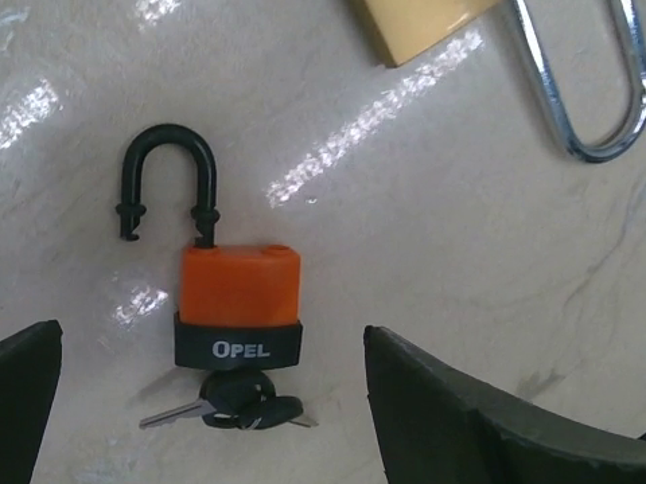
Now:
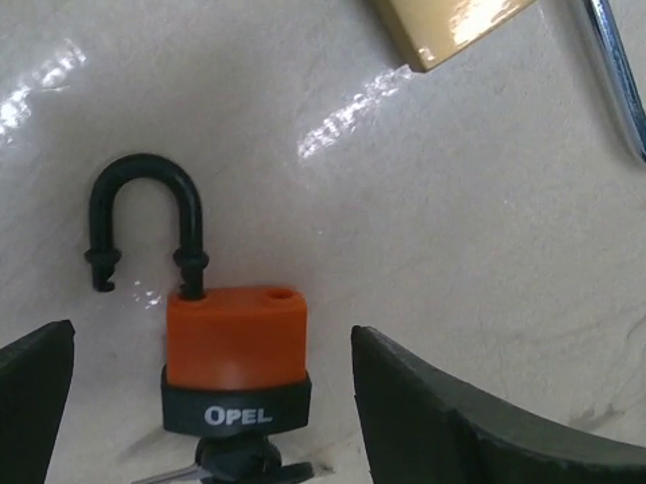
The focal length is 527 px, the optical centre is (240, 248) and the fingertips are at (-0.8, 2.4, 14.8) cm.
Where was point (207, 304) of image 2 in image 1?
[218, 252]
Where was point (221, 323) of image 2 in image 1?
[229, 268]
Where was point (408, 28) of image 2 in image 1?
[383, 32]
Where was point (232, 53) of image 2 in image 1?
[245, 47]
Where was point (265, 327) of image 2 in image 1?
[266, 272]
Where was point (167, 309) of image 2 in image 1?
[181, 260]
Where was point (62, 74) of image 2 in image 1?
[109, 56]
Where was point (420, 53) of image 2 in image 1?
[392, 51]
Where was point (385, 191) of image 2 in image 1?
[364, 168]
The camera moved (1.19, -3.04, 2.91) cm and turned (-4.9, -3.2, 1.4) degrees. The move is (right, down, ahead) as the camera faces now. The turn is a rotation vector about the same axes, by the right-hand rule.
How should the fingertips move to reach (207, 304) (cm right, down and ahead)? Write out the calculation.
In image 1: (218, 252)
Lens distortion: small
With the camera's turn undone = (218, 252) rotated by (4.9, 3.2, -1.4) degrees = (247, 207)
Disparity in y = 207 − 304 = -97 px
Pixels from centre = 207 − 248 = -41 px
Depth = (focal length × move down − pixels from centre × move ahead) / disparity = (527 × (-3.04) − (-41) × 2.91) / (-97) = (-1602.08 − (-119.31)) / (-97) = -1482.77 / (-97) = 15.3 cm
Right of the camera = (x − centre x) × depth / focal length = (207 − 240) × 15.3 / 527 = -1.0 cm
Down from the camera = (y − centre y) × depth / focal length = (304 − 248) × 15.3 / 527 = 1.6 cm
From the fingertips = (right, down, depth) − fingertips = (-1.0, 1.6, 15.3) − (-0.8, 2.4, 14.8) = (-0.2, -0.8, 0.5) cm
Between the fingers? maybe
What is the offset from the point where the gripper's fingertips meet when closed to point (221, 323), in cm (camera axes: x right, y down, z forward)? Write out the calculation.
In image 1: (229, 268)
Lens distortion: small
With the camera's turn undone = (229, 268) rotated by (4.9, 3.2, -1.4) degrees = (258, 223)
Disparity in y = 223 − 323 = -100 px
Pixels from centre = 223 − 248 = -25 px
Depth = (focal length × move down − pixels from centre × move ahead) / disparity = (527 × (-3.04) − (-25) × 2.91) / (-100) = (-1602.08 − (-72.75)) / (-100) = -1529.33 / (-100) = 15.3 cm
Right of the camera = (x − centre x) × depth / focal length = (221 − 240) × 15.3 / 527 = -0.6 cm
Down from the camera = (y − centre y) × depth / focal length = (323 − 248) × 15.3 / 527 = 2.2 cm
From the fingertips = (right, down, depth) − fingertips = (-0.6, 2.2, 15.3) − (-0.8, 2.4, 14.8) = (0.2, -0.2, 0.5) cm
Between the fingers? maybe
